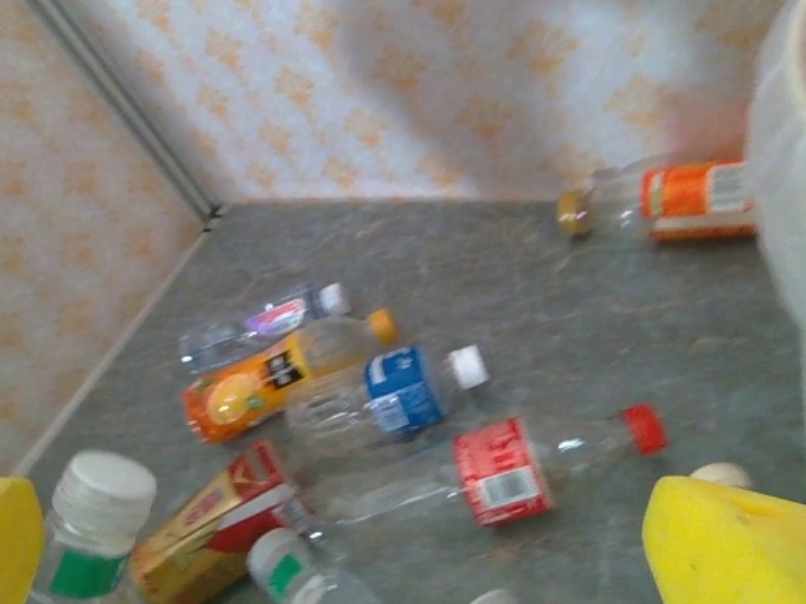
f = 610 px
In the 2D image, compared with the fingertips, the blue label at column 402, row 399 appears higher.
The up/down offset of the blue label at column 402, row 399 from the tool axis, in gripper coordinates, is 21.2 centimetres down.
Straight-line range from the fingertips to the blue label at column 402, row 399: 37.4 centimetres.
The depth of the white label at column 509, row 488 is 38.0 centimetres.
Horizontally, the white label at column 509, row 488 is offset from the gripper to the right.
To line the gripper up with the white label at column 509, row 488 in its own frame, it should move 10.5 centimetres to the right and 21.3 centimetres down.
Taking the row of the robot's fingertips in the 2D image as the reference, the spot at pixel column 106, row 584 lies below it.
